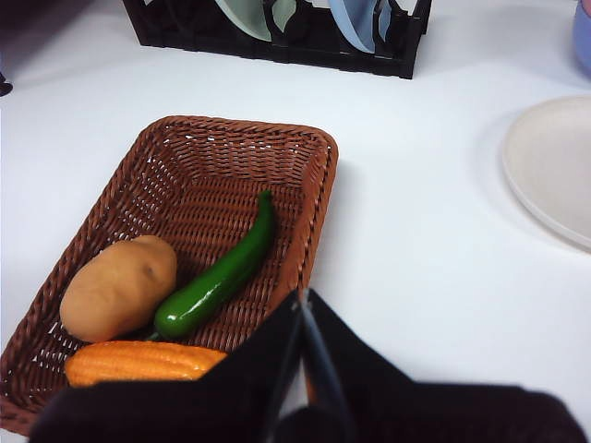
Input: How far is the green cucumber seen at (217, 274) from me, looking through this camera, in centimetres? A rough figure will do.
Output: 33cm.
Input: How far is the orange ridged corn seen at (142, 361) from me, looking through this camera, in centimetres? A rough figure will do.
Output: 28cm.
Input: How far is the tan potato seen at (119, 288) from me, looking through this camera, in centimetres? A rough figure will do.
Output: 29cm.
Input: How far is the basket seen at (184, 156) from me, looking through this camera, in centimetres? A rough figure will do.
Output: 43cm.
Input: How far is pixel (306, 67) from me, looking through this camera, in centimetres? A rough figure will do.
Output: 57cm.
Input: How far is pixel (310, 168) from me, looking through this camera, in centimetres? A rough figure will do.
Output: 39cm.
